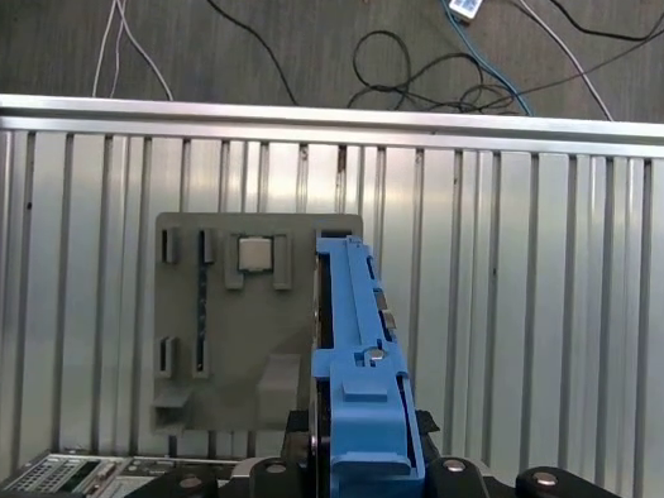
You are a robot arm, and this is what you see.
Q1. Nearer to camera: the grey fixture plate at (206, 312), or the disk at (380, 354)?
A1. The disk sits closer.

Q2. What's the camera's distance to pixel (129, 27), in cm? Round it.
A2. The depth is 135cm.

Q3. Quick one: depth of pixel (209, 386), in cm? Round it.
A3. Somewhere near 50cm.

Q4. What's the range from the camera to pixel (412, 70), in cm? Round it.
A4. Its depth is about 137cm.

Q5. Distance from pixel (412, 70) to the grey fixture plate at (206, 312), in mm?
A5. My estimate is 1087mm.

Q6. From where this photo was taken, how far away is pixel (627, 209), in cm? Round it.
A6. 53cm.

